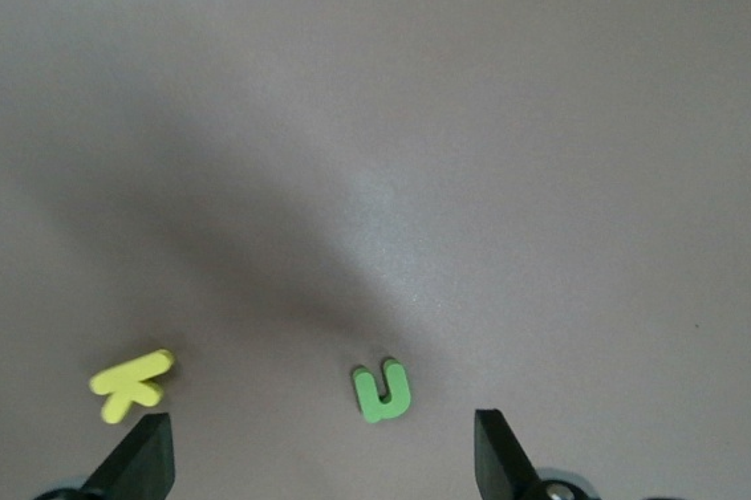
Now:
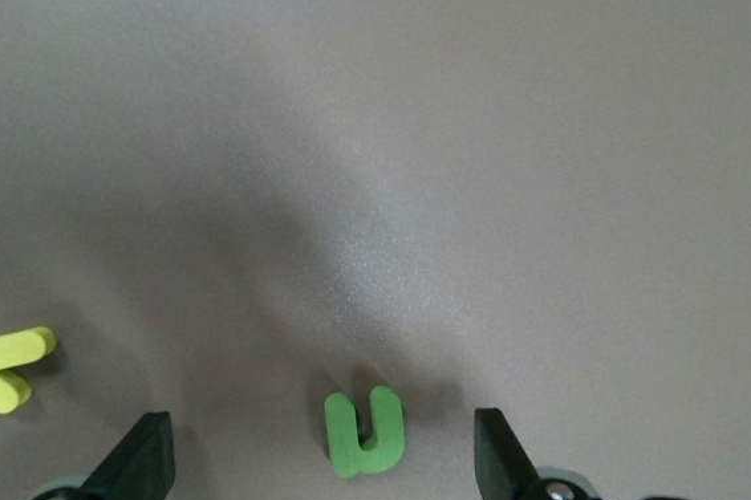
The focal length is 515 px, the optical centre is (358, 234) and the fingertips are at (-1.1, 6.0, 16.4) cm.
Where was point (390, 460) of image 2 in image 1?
[402, 408]
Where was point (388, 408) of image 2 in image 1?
[397, 375]
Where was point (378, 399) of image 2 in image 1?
[389, 369]
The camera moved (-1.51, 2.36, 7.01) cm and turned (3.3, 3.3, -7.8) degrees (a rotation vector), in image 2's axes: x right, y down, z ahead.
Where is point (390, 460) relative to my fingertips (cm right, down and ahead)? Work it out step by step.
Match in image 1: (402, 408)
Lens distortion: small
Without the rotation = (402, 408) rotated by (-3.3, -3.3, 7.8) degrees = (346, 444)
Parallax in x = 346 - 390 = -44 px
Pixels from centre = 346 - 358 = -12 px
Depth = (focal length · move right - pixels from centre · move ahead) / parallax = (515 · (-1.51) - (-12) · 7.01) / (-44) = (-777.65 - (-84.12)) / (-44) = -693.53 / (-44) = 15.8 cm
Right of the camera = (x - centre x) · depth / focal length = (390 - 358) · 15.8 / 515 = 1.0 cm
Down from the camera = (y - centre y) · depth / focal length = (460 - 234) · 15.8 / 515 = 6.9 cm
From the fingertips = (right, down, depth) - fingertips = (1.0, 6.9, 15.8) - (-1.1, 6.0, 16.4) = (2.1, 0.9, -0.6) cm
Between the fingers? maybe
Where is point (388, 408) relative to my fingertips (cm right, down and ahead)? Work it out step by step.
Match in image 1: (397, 375)
Lens distortion: small
Without the rotation = (397, 375) rotated by (-3.3, -3.3, 7.8) degrees = (346, 409)
Parallax in x = 346 - 388 = -42 px
Pixels from centre = 346 - 358 = -12 px
Depth = (focal length · move right - pixels from centre · move ahead) / parallax = (515 · (-1.51) - (-12) · 7.01) / (-42) = (-777.65 - (-84.12)) / (-42) = -693.53 / (-42) = 16.5 cm
Right of the camera = (x - centre x) · depth / focal length = (388 - 358) · 16.5 / 515 = 1.0 cm
Down from the camera = (y - centre y) · depth / focal length = (408 - 234) · 16.5 / 515 = 5.6 cm
From the fingertips = (right, down, depth) - fingertips = (1.0, 5.6, 16.5) - (-1.1, 6.0, 16.4) = (2.1, -0.4, 0.1) cm
Between the fingers? maybe
